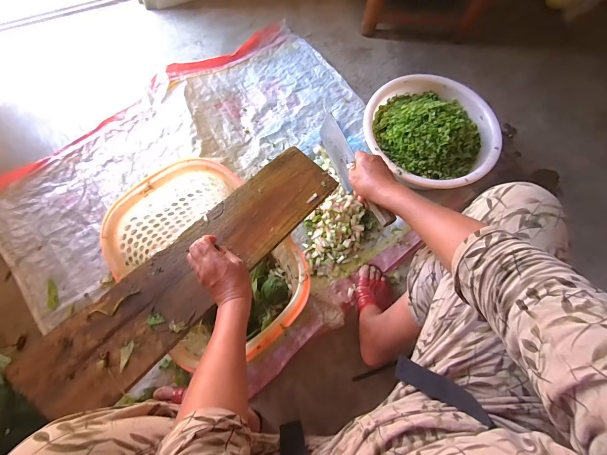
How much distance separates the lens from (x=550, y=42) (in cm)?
111.4

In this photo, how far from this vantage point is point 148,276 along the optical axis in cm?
53.2

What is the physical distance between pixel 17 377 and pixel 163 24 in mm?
1167

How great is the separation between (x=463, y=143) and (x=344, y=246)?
423 mm

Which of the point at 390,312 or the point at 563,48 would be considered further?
the point at 563,48

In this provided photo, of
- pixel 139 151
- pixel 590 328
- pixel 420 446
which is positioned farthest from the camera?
pixel 139 151

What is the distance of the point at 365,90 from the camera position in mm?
1015

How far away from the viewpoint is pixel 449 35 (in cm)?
117.6

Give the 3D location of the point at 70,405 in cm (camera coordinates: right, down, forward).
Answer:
(-35.6, 27.1, 45.5)

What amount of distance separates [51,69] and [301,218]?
3.703 ft

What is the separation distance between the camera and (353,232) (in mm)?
810

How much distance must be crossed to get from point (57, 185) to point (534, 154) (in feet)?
4.795

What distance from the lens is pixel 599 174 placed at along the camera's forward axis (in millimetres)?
917

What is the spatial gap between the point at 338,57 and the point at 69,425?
1.159m

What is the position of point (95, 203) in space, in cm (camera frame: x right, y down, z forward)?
(-58.6, -6.9, 84.0)

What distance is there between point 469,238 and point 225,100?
86.1cm

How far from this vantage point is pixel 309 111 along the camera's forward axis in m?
0.966

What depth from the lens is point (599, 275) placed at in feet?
2.724

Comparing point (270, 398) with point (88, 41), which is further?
point (88, 41)

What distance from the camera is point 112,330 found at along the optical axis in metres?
0.498

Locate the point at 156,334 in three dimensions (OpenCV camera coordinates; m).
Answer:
(-0.246, 0.179, 0.498)

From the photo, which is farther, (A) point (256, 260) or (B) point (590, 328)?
(A) point (256, 260)

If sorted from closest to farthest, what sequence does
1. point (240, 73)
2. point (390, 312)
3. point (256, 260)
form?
1. point (256, 260)
2. point (390, 312)
3. point (240, 73)
